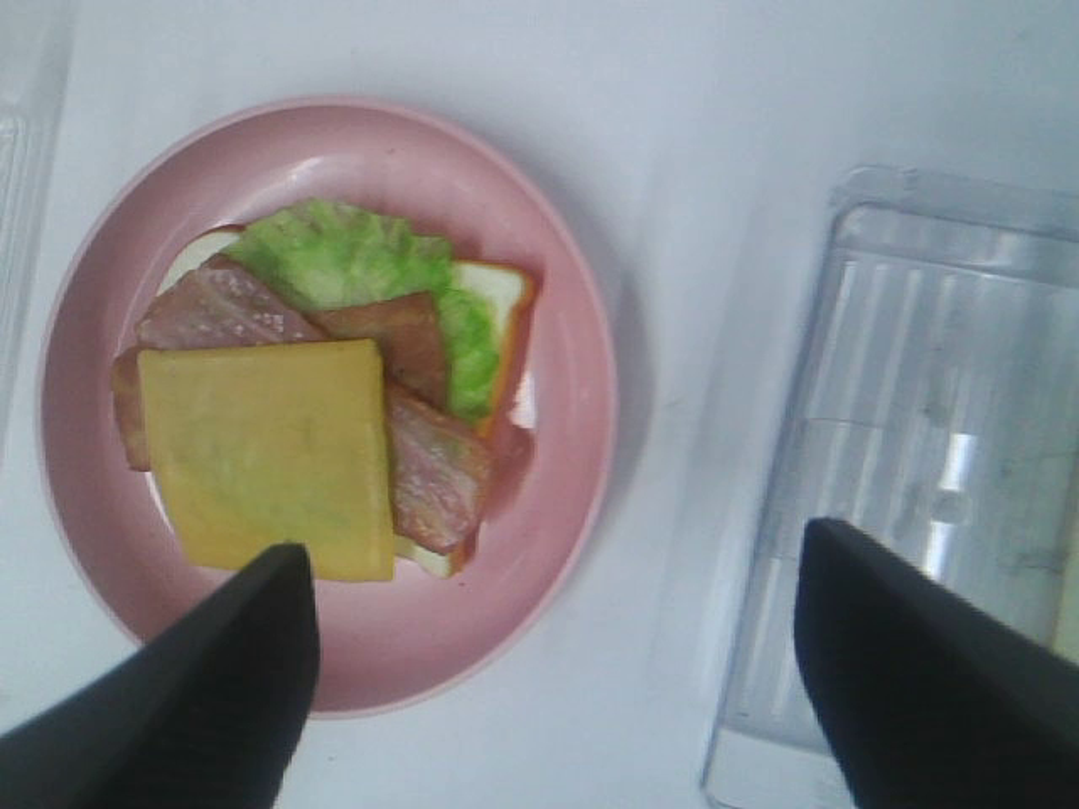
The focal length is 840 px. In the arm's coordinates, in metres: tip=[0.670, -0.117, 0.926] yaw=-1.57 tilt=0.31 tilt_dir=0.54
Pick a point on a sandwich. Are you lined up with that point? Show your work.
Sandwich: pixel (305, 442)
Spot straight below the gripper: (606, 426)
Offset right in the image ≈ -0.100 m
Offset up in the image ≈ -0.009 m
Image right, in the arm's axes = (cos(yaw), sin(yaw)) = (cos(-1.57), sin(-1.57)) = (0.001, -1.000)
Image up, in the arm's axes = (-sin(yaw), cos(yaw)) = (1.000, 0.001)
Move = offset right × image right + offset up × image up = -0.100 × (0.001, -1.000) + (-0.009) × (1.000, 0.001) = (-0.009, 0.100) m
New position = tip + move = (0.670, -0.117) + (-0.009, 0.100) = (0.661, -0.017) m
Length of the move = √((-0.009)² + 0.100²) = 0.100 m
Lined up (within 0.02 m)? 0.100 ≥ 0.02, so no
